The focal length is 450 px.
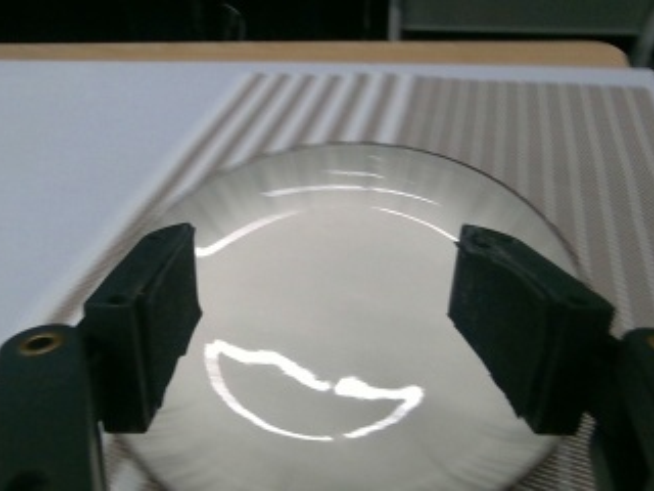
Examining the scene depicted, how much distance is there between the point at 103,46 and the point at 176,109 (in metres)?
0.244

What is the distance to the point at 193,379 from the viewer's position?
6.98 inches

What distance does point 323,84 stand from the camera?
1.160 feet

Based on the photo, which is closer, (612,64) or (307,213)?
(307,213)

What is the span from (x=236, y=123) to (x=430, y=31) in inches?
55.81

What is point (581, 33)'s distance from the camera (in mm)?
1347

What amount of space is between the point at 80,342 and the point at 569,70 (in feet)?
1.214

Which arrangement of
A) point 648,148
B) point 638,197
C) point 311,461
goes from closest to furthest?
point 311,461 < point 638,197 < point 648,148

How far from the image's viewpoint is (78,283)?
0.224 meters

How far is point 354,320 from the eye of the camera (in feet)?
0.638

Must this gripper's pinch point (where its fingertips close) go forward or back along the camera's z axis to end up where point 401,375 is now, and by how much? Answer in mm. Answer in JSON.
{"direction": "forward", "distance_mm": 62}

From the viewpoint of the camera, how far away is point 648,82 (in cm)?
31.4

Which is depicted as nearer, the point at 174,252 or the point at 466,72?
the point at 174,252

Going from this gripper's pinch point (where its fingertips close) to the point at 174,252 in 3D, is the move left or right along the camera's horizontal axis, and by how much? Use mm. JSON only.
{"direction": "left", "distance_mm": 28}

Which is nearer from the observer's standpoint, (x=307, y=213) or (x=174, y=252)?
(x=174, y=252)

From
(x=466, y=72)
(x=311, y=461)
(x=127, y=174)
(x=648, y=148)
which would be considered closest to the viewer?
(x=311, y=461)

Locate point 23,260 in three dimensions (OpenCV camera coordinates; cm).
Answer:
(-17.4, 0.9, 24.0)

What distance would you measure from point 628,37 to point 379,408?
1.552m

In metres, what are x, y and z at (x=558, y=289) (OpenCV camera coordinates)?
(0.038, 0.007, 0.077)

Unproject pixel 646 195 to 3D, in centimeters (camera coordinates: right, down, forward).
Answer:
(16.0, -2.5, 23.6)

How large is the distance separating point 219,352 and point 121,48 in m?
0.454

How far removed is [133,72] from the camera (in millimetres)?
419

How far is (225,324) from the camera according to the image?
19.8cm

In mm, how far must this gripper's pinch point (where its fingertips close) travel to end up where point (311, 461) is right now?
81

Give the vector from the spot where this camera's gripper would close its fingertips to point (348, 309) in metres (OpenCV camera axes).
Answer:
(0.010, 0.022, 0.086)

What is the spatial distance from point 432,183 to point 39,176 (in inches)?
10.56

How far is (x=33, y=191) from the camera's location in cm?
28.9
